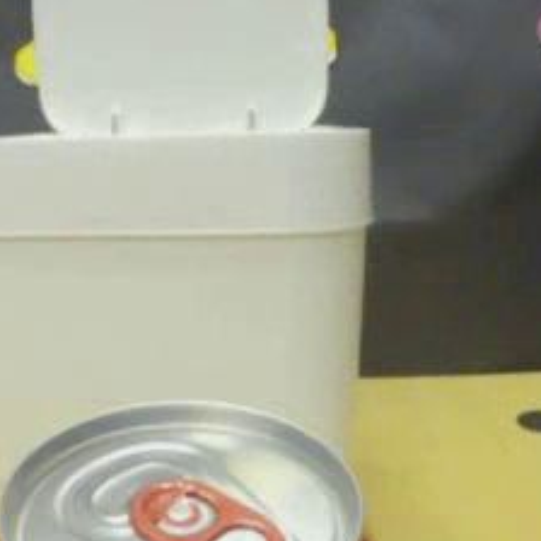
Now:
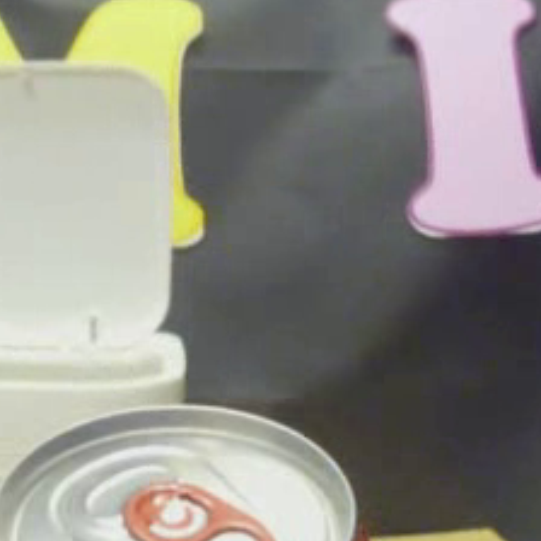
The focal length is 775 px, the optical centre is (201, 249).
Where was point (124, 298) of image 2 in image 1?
[282, 91]
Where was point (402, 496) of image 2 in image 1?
[536, 328]
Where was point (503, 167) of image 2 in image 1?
out of view
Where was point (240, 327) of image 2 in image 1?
[380, 151]
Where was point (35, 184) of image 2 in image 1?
out of view
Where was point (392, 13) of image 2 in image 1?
out of view
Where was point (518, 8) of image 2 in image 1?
out of view
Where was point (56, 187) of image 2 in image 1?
out of view
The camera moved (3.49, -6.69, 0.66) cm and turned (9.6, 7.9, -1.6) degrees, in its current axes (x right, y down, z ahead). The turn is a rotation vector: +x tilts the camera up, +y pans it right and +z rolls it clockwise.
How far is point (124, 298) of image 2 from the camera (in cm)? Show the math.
Match in image 1: (282, 91)
Lens distortion: too large to triangulate
Depth ≈ 48.6 cm
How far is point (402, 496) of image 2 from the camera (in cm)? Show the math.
Match in image 1: (536, 328)
Lens distortion: too large to triangulate
Depth ≈ 76.3 cm
